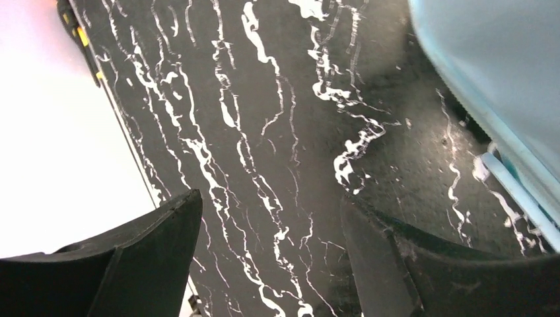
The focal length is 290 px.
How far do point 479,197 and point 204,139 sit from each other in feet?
0.855

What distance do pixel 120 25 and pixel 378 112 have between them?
0.935 feet

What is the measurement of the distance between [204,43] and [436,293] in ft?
0.909

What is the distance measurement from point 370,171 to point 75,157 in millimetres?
356

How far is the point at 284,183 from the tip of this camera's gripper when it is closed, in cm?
14.1

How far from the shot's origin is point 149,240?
0.089m

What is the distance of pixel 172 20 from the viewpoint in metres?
0.281

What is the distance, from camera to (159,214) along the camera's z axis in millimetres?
106

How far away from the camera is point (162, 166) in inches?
13.80

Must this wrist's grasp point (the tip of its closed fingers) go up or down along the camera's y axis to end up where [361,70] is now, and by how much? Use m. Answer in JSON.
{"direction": "up", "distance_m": 0.091}

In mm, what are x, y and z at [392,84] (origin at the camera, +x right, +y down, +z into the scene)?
(92, -61, 223)

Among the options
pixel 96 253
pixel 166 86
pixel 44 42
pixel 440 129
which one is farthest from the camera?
pixel 44 42

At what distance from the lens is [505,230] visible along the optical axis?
224 mm

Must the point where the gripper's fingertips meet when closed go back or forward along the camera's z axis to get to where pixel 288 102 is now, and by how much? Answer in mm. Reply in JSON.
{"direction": "forward", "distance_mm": 112}

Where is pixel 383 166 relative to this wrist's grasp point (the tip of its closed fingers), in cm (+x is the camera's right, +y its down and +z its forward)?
(9.6, -1.4, 9.6)

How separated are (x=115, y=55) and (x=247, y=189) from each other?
216 millimetres

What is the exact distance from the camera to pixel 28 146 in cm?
31.8

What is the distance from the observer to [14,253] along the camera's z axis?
290 mm

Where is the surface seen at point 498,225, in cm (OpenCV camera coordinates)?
(17.9, 5.1, 22.5)

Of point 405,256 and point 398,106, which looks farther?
point 398,106

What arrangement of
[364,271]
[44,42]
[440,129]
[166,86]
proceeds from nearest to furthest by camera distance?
[364,271] → [440,129] → [166,86] → [44,42]

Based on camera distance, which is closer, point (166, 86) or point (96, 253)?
point (96, 253)

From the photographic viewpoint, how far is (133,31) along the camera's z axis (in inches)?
11.96

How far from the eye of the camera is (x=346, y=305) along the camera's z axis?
12.13 inches

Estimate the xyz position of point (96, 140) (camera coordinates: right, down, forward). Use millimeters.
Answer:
(-246, -29, 390)

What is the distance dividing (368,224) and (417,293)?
3.7cm

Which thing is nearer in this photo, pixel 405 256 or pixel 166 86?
pixel 405 256
